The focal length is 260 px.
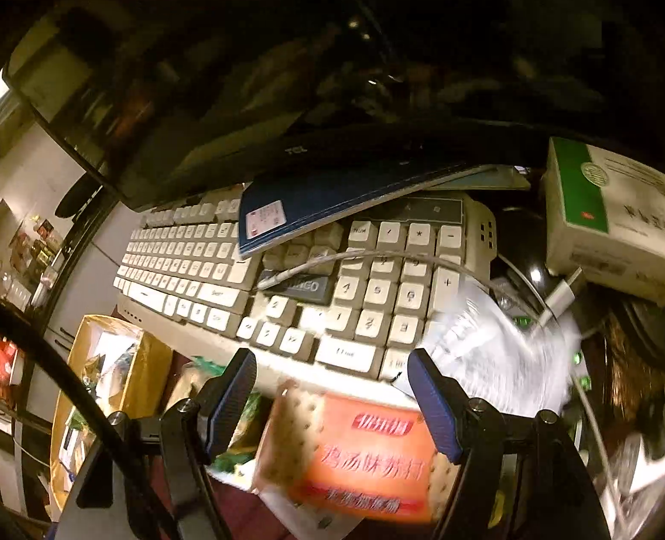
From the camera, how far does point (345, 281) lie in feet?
0.522

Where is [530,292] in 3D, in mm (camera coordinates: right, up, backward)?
(111, -11, -117)

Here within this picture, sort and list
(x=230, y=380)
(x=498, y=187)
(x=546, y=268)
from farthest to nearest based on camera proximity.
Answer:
(x=498, y=187) → (x=546, y=268) → (x=230, y=380)

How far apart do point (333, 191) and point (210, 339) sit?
15.2 cm

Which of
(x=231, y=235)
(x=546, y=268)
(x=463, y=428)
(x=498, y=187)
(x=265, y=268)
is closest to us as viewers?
(x=463, y=428)

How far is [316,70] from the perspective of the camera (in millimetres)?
126

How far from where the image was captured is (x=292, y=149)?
0.618 feet

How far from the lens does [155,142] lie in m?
0.200

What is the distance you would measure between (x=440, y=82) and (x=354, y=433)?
7.32 inches

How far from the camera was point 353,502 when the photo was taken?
8.2 centimetres

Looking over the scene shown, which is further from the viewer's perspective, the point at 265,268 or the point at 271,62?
the point at 265,268

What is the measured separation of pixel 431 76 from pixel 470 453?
0.554 feet

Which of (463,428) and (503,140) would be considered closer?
(463,428)

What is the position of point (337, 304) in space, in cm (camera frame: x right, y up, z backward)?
(0.3, -2.0, -15.5)

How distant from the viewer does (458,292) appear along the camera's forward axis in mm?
126

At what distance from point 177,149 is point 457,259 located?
0.852 ft

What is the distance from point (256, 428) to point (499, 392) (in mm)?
131

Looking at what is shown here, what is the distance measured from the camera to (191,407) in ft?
0.228

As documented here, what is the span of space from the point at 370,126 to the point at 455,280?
112 mm

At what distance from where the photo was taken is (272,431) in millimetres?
107

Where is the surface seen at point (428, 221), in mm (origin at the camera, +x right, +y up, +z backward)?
(59, 30, -153)

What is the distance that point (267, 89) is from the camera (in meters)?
0.143
